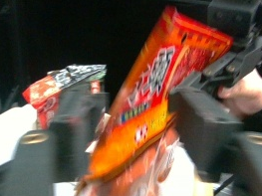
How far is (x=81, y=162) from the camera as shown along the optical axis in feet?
0.27

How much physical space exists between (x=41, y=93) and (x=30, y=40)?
1.13m

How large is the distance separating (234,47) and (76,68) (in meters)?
0.25

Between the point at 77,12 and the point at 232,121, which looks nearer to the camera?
the point at 232,121

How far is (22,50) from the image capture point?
129.2 cm

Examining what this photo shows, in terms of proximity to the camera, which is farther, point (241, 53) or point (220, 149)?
point (241, 53)

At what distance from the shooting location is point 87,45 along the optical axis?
1.19 meters

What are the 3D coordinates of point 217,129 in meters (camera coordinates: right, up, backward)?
(0.030, -0.011, -0.077)

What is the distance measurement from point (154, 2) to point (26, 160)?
1.08 m

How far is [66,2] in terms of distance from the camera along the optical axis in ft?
3.74

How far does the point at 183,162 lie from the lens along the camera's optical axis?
51.1cm

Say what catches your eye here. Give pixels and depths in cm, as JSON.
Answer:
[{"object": "packet", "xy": [152, 85], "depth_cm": 15.0}]

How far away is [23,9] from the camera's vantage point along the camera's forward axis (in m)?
1.22

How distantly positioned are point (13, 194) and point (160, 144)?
137 mm

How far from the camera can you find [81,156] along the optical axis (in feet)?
0.27

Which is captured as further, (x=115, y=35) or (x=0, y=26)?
(x=0, y=26)

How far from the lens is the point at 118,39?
1.12 meters

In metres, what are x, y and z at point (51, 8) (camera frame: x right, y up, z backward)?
(-0.448, 0.504, -1.173)
